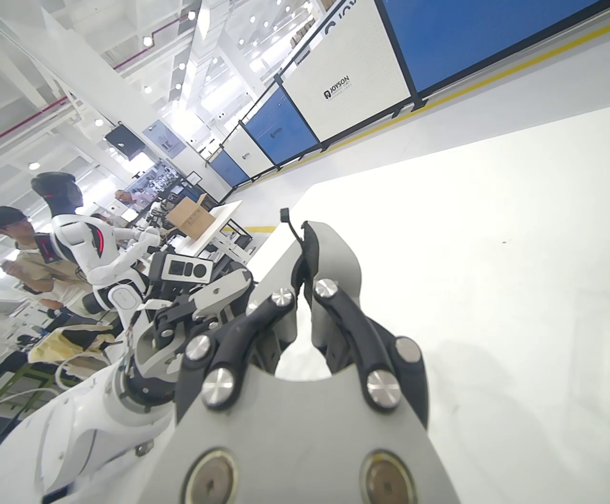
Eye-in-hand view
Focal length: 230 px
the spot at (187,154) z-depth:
448.6 centimeters.
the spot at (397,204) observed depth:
39.9 centimeters.
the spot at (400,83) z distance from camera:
205.3 centimeters.
